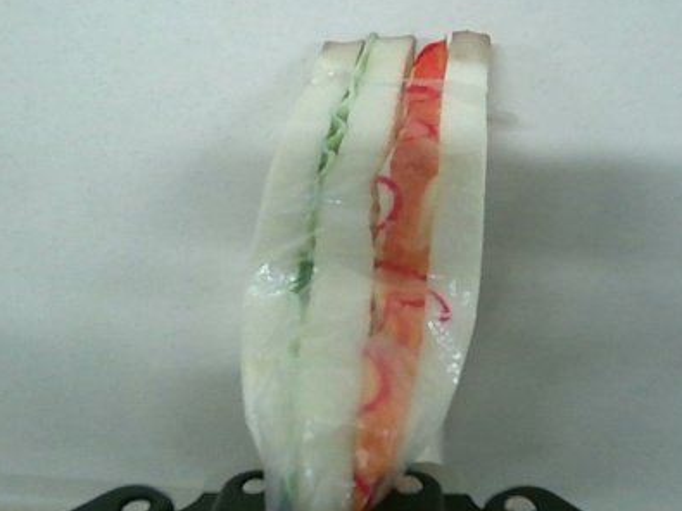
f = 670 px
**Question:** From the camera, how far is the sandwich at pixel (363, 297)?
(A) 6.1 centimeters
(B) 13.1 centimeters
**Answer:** (B) 13.1 centimeters

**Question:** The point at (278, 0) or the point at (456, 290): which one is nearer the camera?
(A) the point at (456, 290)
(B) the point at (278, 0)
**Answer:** (A) the point at (456, 290)

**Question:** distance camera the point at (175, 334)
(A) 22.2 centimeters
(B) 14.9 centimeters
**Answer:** (A) 22.2 centimeters

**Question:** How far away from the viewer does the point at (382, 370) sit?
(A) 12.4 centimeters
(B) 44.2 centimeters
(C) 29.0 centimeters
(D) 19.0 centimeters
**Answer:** (A) 12.4 centimeters

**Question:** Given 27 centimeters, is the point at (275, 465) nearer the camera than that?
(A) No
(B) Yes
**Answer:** (B) Yes

